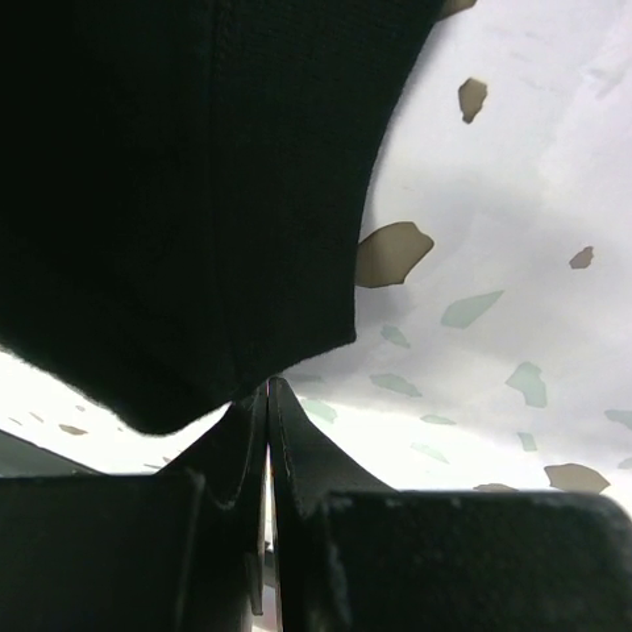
- Does the black cloth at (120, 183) sit on the left-hand side of the gripper in this picture? True or false?
- true
- How far off is the black cloth from whoever took this picture, in centimeters? Use a full sentence.
- Judging by eye, the black cloth is 9.8 centimeters from the camera.
